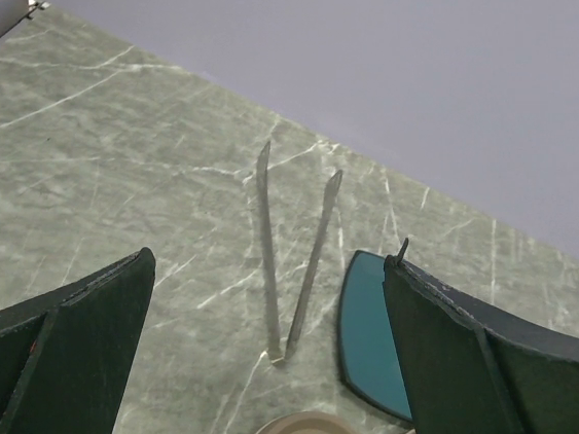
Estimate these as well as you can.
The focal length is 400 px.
Pixel (153, 114) is at a depth of 20 inches.
Pixel (455, 380) is at a depth of 3 inches.
Pixel (215, 214) is at a depth of 18 inches.
Pixel (252, 337) is at a depth of 16 inches.
Pixel (298, 30) is at a depth of 21 inches.
Pixel (320, 371) is at a depth of 16 inches.
The distance of pixel (320, 371) from pixel (298, 30) is about 16 inches.
